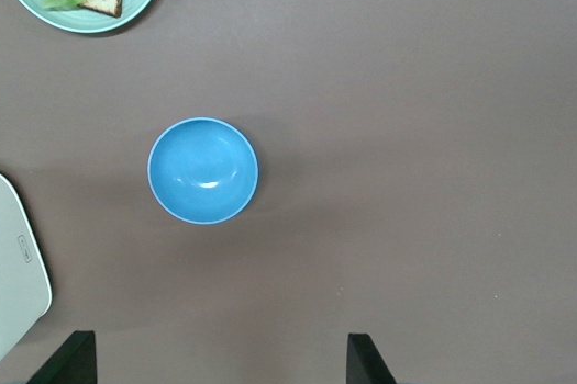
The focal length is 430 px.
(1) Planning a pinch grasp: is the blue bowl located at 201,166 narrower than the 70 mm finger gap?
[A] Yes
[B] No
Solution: [B]
